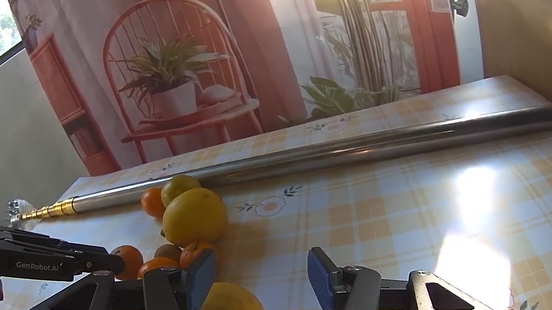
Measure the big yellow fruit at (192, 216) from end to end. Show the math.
Actual size: about 6.0 cm
Opposite edges: (162, 222), (226, 211)
Apparent size = sqrt((226 - 162)^2 + (222 - 211)^2) = 65 px
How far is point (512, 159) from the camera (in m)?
0.221
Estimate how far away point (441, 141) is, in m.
0.269
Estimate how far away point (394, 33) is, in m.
0.552
